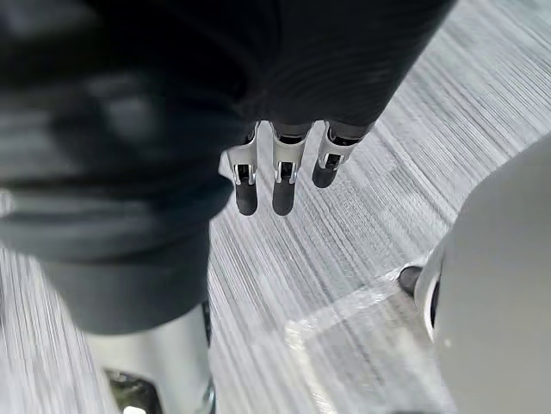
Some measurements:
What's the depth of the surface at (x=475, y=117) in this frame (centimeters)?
about 49.2 centimeters
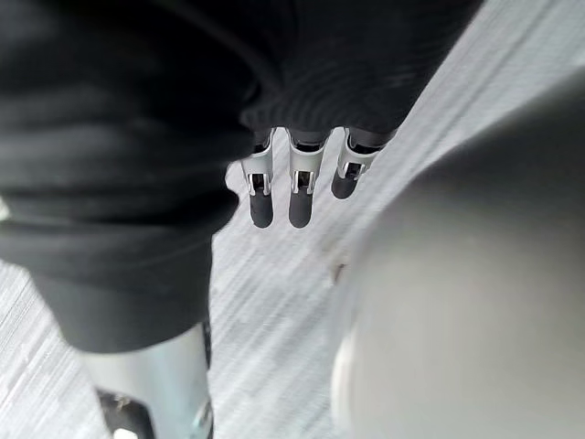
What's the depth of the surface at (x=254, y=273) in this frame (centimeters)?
about 61.4 centimeters
